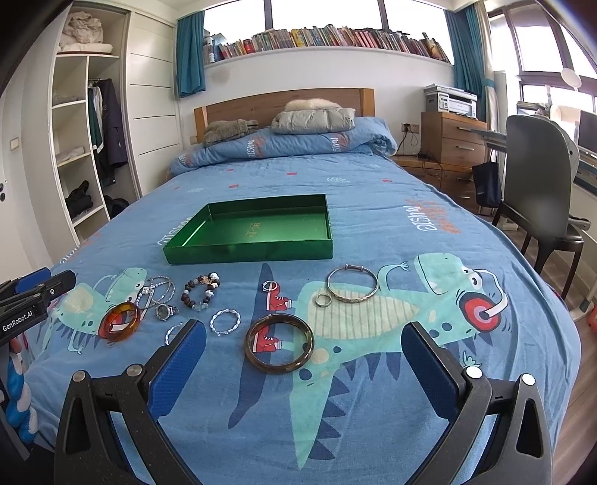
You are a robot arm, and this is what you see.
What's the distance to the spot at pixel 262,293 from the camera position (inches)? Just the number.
11.8
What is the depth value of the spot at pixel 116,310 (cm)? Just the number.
27.6
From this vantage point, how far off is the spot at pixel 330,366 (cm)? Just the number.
20.8
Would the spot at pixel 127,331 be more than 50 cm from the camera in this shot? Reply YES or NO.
NO.
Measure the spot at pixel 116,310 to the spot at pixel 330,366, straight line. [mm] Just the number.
341
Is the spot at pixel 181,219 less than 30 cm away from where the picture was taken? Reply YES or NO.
NO.
